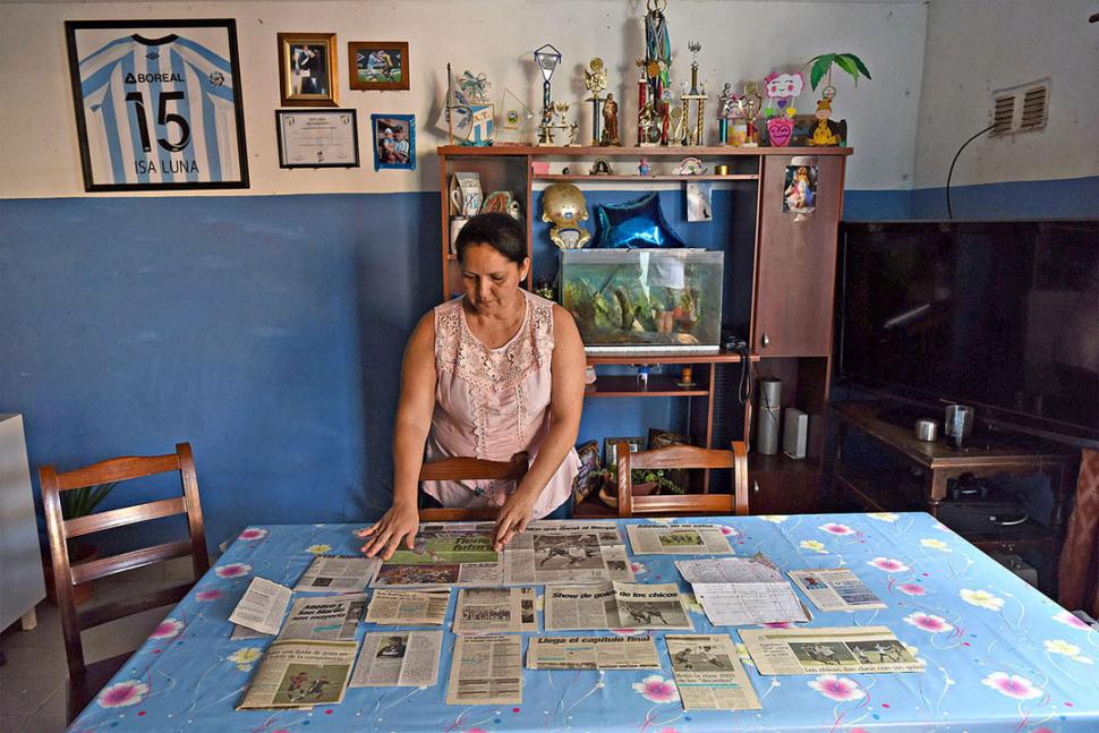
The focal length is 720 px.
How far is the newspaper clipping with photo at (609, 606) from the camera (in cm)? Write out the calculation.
Opposite edges: (543, 608), (687, 606)
Actual span ~ 27.7 cm
Span in pixels = sqrt((687 - 543)**2 + (608 - 606)**2) = 144 px
Depth = focal length * actual span / span in pixels = 720 * 27.7 / 144 = 138.5 cm
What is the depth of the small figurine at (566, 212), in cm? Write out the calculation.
Opposite edges: (566, 182), (566, 250)
Actual span ~ 26.9 cm
Span in pixels = 250 - 182 = 68 px
Depth = focal length * actual span / span in pixels = 720 * 26.9 / 68 = 284.8 cm
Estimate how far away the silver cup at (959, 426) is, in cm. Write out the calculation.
Opposite edges: (959, 404), (959, 449)
Actual span ~ 14.6 cm
Span in pixels = 449 - 404 = 45 px
Depth = focal length * actual span / span in pixels = 720 * 14.6 / 45 = 233.6 cm
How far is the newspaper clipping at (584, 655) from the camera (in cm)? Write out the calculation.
Opposite edges: (526, 655), (658, 653)
Actual span ~ 22.7 cm
Span in pixels = sqrt((658 - 526)**2 + (655 - 653)**2) = 132 px
Depth = focal length * actual span / span in pixels = 720 * 22.7 / 132 = 123.8 cm
